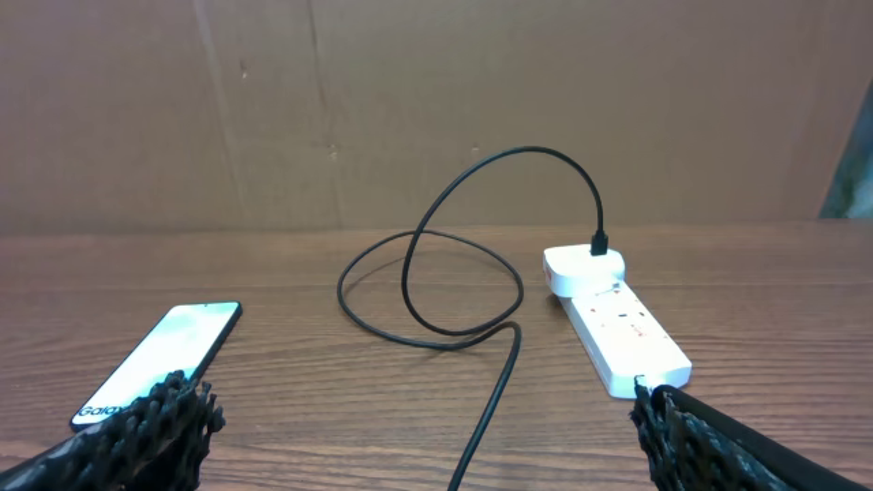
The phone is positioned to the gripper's left.
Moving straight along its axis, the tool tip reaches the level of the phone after 9.8 inches.
